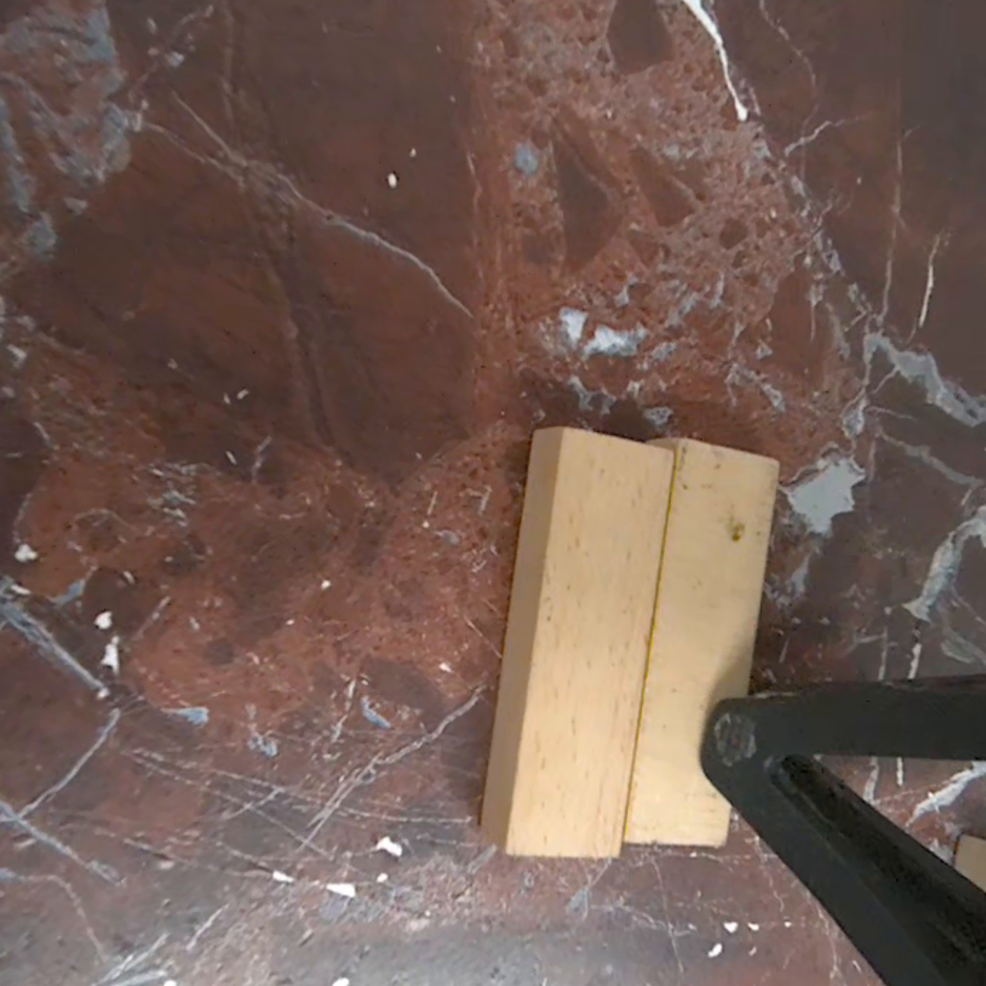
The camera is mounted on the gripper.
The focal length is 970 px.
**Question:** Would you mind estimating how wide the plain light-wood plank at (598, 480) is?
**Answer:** approximately 2.7 cm

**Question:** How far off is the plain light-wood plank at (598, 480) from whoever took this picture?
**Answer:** approximately 18.1 cm

